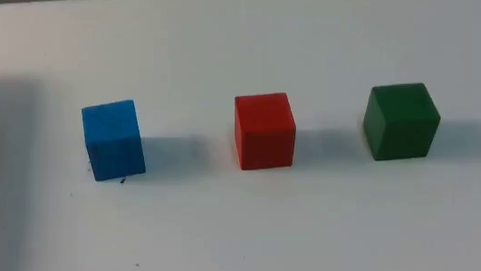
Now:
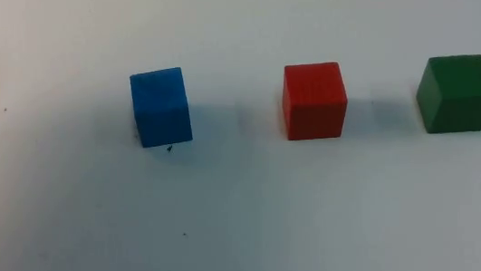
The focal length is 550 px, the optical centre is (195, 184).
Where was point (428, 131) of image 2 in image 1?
[375, 158]
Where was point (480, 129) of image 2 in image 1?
[425, 155]
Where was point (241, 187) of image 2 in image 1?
[195, 215]
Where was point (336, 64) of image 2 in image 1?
[284, 95]
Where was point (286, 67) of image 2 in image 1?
[237, 97]
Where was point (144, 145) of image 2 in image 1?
[97, 178]
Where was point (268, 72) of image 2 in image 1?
[220, 106]
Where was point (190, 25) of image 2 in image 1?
[144, 65]
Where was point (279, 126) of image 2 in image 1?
[232, 157]
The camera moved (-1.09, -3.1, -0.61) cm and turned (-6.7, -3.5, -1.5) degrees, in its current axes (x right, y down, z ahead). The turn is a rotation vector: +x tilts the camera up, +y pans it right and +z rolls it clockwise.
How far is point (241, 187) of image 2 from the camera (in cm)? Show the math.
In image 1: (195, 215)
Lens distortion: small
Without the rotation = (195, 215) rotated by (6.7, 3.5, 1.5) degrees = (229, 151)
Disparity in y = 151 - 187 = -36 px
Pixels from centre = 151 - 184 = -33 px
Depth = (focal length * move down - pixels from centre * move ahead) / disparity = (550 * (-3.1) - (-33) * (-0.61)) / (-36) = (-1705 - 20.13) / (-36) = -1725.13 / (-36) = 47.9 cm
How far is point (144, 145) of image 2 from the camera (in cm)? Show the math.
In image 1: (97, 178)
Lens distortion: small
Without the rotation = (97, 178) rotated by (6.7, 3.5, 1.5) degrees = (132, 111)
Disparity in y = 111 - 145 = -34 px
Pixels from centre = 111 - 184 = -73 px
Depth = (focal length * move down - pixels from centre * move ahead) / disparity = (550 * (-3.1) - (-73) * (-0.61)) / (-34) = (-1705 - 44.53) / (-34) = -1749.53 / (-34) = 51.5 cm
